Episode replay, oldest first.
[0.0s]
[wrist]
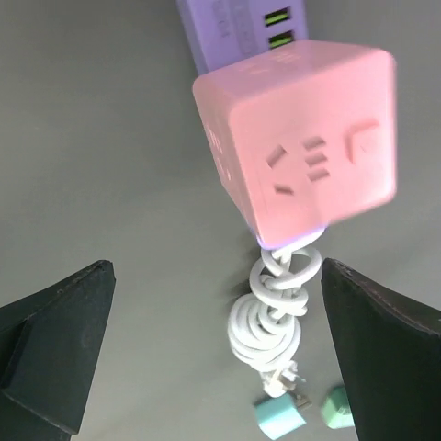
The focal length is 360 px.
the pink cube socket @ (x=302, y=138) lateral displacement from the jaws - Right by 3.1cm
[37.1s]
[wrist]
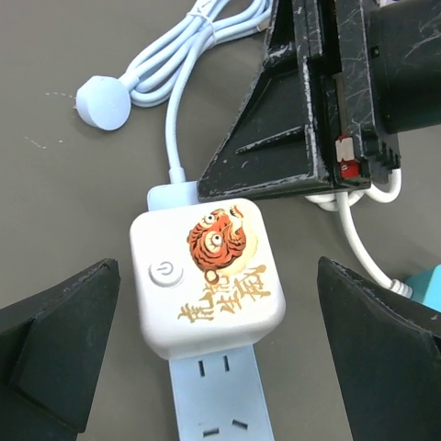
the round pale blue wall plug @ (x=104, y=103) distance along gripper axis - 14.2cm
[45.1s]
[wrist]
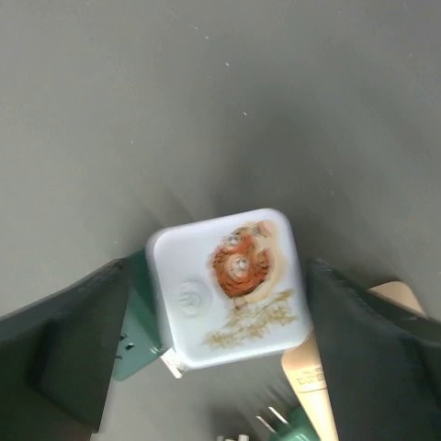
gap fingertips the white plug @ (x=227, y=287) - 1.3cm
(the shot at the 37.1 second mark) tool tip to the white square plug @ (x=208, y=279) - 1.2cm
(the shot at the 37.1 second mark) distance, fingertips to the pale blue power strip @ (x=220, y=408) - 7.5cm
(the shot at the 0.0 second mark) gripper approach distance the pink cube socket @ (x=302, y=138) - 2.4cm
